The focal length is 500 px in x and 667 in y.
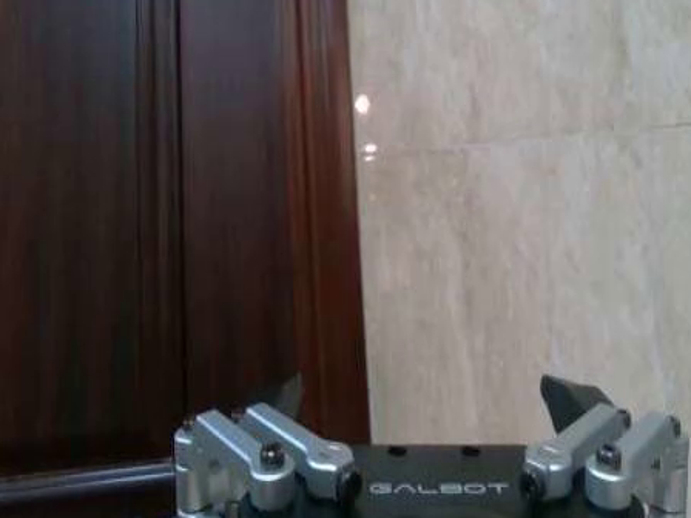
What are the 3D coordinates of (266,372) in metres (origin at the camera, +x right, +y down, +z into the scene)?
(-0.077, 0.083, 0.502)

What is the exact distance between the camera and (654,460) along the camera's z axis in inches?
5.27

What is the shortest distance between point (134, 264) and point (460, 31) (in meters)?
0.360

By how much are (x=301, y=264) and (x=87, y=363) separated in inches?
10.31

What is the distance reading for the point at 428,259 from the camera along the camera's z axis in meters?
0.403

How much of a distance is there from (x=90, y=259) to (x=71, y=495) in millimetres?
171

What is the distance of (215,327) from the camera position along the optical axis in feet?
1.674

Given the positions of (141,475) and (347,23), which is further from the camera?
(141,475)

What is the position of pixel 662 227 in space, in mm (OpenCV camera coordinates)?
(265, -19, 388)

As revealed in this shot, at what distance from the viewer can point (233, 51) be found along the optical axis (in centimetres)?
52.4

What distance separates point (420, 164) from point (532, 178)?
9.5 centimetres

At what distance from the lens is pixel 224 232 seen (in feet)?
1.690

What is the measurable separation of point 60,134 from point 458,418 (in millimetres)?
450

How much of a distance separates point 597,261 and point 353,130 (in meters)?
0.217

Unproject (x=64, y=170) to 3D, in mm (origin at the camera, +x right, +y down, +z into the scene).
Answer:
(-286, -69, 532)

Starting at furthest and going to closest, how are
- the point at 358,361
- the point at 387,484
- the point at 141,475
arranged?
the point at 141,475
the point at 358,361
the point at 387,484

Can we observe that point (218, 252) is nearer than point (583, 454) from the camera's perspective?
No

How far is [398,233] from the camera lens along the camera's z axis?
0.406 m

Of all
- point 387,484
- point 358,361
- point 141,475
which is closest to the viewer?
point 387,484

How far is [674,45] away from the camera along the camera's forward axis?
39.6cm

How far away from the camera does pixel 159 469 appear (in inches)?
19.93

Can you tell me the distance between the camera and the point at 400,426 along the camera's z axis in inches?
15.65
